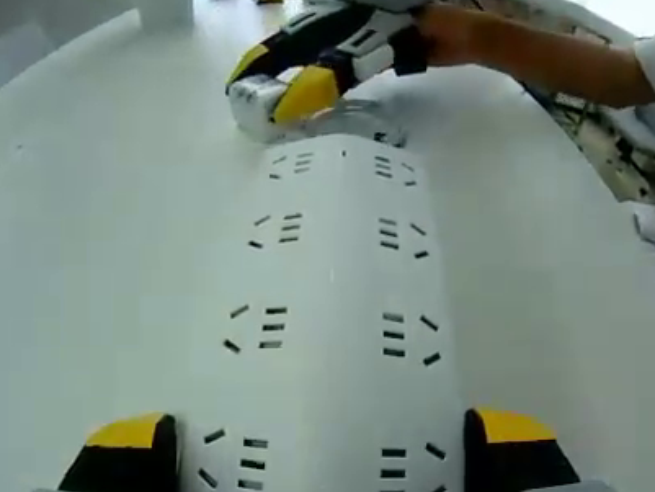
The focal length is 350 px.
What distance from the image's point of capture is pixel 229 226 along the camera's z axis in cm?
18.3

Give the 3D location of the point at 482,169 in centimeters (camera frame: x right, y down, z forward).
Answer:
(11.0, -5.5, 22.4)

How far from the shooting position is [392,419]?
0.304ft

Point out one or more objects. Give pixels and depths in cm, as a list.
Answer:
- white power strip (329, 322): 11.3 cm

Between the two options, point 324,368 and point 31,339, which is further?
point 31,339

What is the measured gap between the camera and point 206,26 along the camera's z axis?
0.542 m

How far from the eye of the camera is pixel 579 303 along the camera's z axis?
5.93 inches

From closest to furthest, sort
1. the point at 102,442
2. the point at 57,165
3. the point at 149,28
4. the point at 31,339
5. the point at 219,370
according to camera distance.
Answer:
the point at 102,442
the point at 219,370
the point at 31,339
the point at 57,165
the point at 149,28

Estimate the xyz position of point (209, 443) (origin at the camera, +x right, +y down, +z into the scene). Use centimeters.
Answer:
(-3.3, 5.6, 8.2)

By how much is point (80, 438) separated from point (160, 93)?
0.334m

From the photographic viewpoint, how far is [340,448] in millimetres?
80

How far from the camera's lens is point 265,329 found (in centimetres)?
11.4

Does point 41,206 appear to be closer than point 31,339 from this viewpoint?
No

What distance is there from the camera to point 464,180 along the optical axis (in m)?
0.214

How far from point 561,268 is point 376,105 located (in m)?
0.187

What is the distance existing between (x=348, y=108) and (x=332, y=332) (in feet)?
0.643

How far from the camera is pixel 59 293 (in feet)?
0.492

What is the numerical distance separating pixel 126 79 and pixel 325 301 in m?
0.439
